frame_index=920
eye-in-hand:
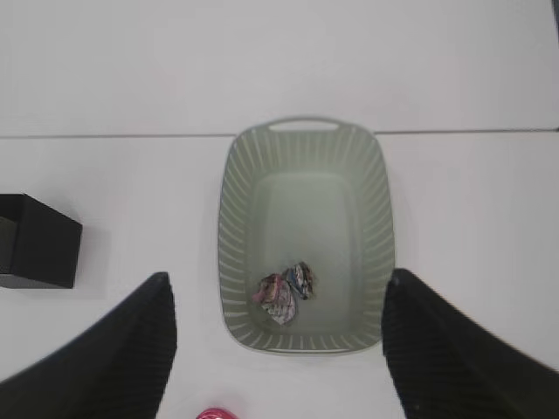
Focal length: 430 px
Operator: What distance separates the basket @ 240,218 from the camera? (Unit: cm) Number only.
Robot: 46.0
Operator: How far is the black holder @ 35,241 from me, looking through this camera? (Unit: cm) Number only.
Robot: 42.2
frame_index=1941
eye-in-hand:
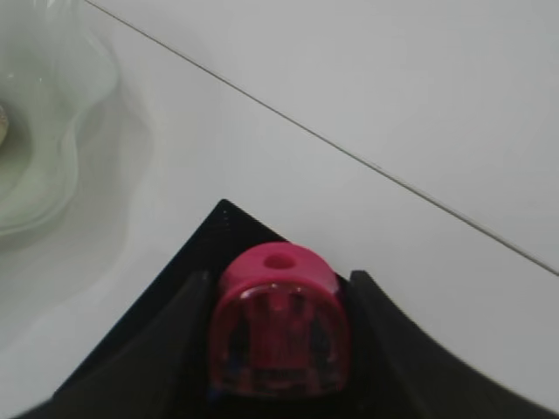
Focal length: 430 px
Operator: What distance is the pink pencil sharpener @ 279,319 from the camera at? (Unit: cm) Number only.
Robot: 9.9
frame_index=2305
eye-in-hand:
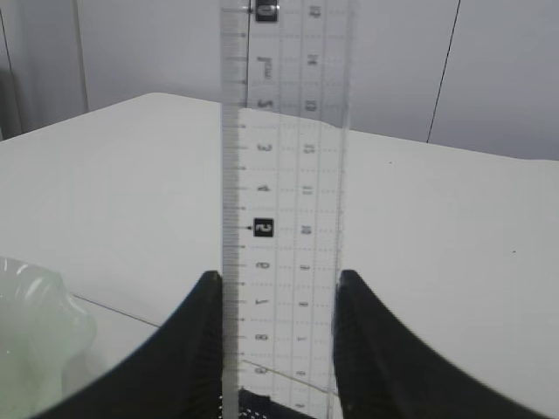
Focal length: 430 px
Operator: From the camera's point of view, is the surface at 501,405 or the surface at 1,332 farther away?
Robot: surface at 1,332
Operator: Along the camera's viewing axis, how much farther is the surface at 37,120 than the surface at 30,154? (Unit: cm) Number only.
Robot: 64.7
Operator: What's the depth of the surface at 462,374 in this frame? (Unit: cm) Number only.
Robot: 7.2
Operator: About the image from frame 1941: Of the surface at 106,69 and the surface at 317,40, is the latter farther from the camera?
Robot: Yep.
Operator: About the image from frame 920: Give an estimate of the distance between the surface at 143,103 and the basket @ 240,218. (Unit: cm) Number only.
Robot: 22.5
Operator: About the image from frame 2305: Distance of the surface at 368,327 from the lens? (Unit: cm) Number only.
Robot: 8.6
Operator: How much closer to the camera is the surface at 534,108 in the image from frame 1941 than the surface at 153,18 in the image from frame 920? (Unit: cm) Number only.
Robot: 31.0
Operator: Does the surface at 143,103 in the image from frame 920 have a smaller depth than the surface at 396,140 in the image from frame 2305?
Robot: Yep.
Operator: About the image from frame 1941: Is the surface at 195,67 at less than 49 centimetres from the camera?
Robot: Yep.
